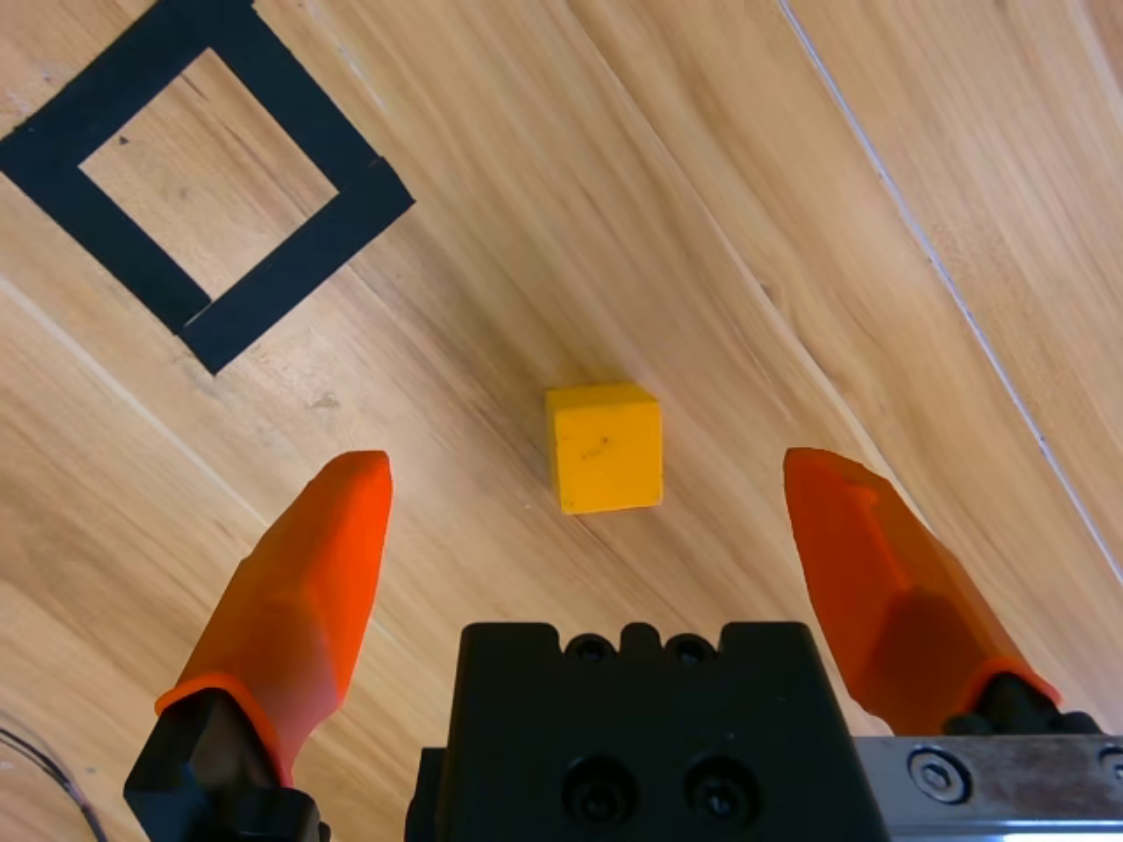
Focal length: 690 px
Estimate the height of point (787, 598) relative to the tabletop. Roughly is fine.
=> 0 cm
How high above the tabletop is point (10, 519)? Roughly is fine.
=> 0 cm
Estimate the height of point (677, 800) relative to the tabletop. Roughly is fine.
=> 22 cm
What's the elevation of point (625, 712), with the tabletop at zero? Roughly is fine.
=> 21 cm
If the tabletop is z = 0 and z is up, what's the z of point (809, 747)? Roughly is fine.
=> 22 cm
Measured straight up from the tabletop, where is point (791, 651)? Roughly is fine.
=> 21 cm
